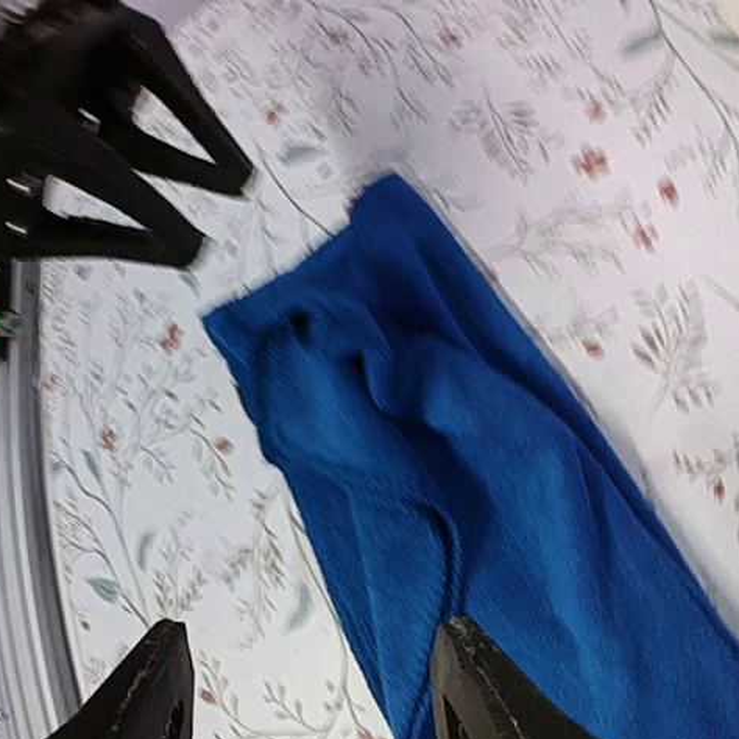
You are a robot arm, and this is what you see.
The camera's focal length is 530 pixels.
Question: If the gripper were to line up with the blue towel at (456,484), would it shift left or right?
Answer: Right

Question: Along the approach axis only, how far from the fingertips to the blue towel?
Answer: 91 millimeters

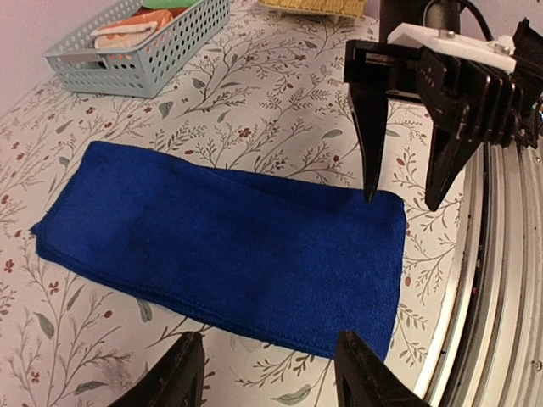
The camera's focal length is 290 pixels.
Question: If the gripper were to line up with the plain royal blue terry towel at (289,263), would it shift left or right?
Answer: Right

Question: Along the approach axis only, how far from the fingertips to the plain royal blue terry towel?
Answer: 108 millimeters

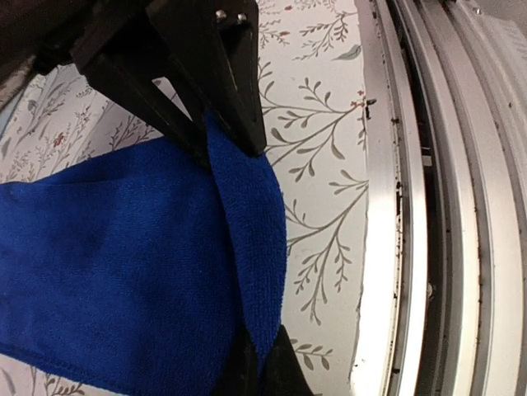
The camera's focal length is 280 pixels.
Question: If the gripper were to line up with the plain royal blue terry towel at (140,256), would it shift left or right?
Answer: Left

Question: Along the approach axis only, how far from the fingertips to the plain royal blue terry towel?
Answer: 38 millimeters

